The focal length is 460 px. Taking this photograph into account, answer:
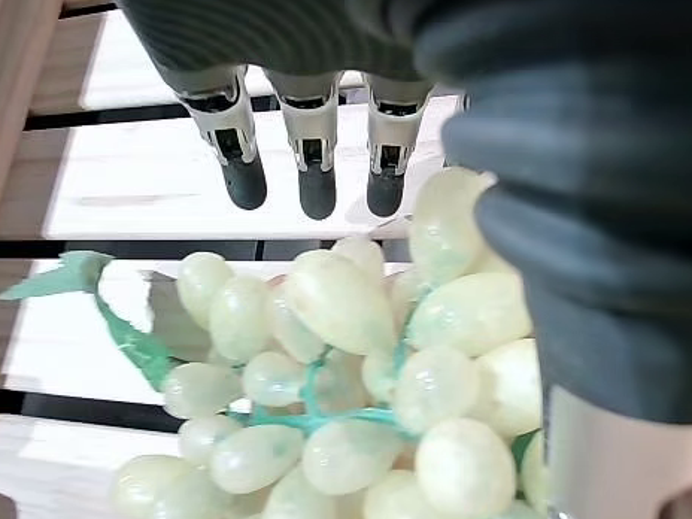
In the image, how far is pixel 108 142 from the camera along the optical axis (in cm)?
26.4

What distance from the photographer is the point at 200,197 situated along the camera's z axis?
0.24 m

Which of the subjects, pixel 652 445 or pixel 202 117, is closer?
pixel 652 445

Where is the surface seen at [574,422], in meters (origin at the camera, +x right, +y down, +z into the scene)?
(0.032, 0.023, 0.062)

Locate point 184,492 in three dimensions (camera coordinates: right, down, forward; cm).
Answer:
(-4.6, 6.6, 12.5)

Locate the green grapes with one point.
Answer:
[360,449]

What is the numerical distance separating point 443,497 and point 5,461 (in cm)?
21.8

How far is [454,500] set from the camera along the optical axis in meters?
0.08

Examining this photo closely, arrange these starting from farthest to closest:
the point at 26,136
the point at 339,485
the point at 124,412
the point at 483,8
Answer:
1. the point at 26,136
2. the point at 124,412
3. the point at 339,485
4. the point at 483,8

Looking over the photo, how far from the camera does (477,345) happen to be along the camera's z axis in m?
0.11

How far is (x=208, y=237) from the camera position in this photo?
22.5cm

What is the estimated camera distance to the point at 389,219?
0.657 feet

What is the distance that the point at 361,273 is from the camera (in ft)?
0.40

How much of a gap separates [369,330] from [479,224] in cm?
5.7

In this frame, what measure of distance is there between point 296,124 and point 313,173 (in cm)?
2.0

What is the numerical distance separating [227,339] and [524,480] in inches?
3.77

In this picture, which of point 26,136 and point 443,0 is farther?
point 26,136

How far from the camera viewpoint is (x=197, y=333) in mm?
204
